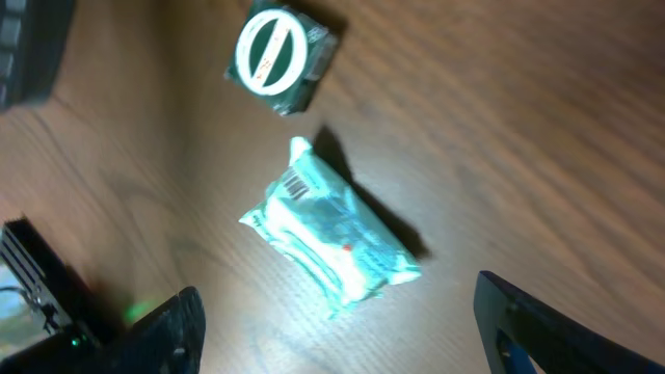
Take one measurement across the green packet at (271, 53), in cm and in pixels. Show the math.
Physical size ≈ 6.4 cm
Edges: (239, 37), (319, 77)
Size in the image = √((319 − 239)² + (77 − 37)²) = 89 px
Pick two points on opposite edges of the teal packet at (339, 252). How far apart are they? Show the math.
Physical size ≈ 10.2 cm
Edges: (274, 182), (376, 291)
Size in the image = √((376 − 274)² + (291 − 182)²) = 149 px
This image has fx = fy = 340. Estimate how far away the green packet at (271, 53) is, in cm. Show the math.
Depth = focal length × physical size ÷ size in the image = 340 × 6.4 ÷ 89 = 24.4 cm
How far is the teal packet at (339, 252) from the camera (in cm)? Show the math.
Depth = focal length × physical size ÷ size in the image = 340 × 10.2 ÷ 149 = 23.3 cm
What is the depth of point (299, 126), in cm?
26.0
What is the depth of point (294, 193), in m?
0.230
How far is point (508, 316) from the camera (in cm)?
7.7
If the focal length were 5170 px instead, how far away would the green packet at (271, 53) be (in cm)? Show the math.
Depth = focal length × physical size ÷ size in the image = 5170 × 6.4 ÷ 89 = 371.8 cm
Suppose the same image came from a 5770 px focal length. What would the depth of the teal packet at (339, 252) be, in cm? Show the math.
Depth = focal length × physical size ÷ size in the image = 5770 × 10.2 ÷ 149 = 395.0 cm
